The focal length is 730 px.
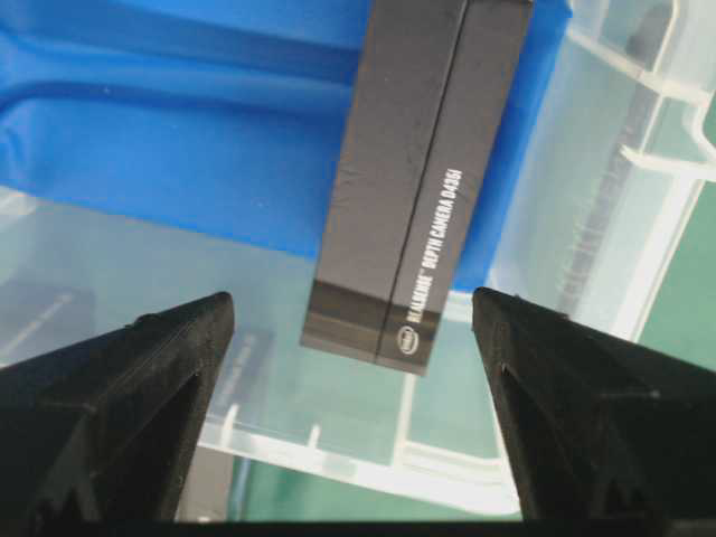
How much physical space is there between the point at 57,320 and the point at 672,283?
1.067 feet

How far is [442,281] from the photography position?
0.269m

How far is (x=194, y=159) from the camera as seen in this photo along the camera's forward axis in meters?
0.357

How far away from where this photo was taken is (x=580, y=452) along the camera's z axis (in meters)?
0.106

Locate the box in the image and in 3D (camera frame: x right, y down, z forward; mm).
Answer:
(418,178), at (23, -35, 257)

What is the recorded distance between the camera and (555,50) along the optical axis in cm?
31.6

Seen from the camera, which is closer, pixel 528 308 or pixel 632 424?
pixel 632 424

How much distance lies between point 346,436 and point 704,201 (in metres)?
0.226

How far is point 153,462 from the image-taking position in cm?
12.3

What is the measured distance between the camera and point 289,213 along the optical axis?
36.1 cm

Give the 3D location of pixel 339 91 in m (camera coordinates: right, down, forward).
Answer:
(-0.007, -0.087, 0.337)

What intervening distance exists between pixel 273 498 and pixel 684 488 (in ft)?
1.365

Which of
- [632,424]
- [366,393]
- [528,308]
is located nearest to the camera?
[632,424]

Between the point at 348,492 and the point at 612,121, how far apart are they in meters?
0.300

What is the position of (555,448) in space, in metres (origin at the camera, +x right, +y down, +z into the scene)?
(0.033, 0.028, 0.120)

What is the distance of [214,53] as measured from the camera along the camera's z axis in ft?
1.107

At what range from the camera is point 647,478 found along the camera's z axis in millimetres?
82

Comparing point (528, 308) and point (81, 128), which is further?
point (81, 128)
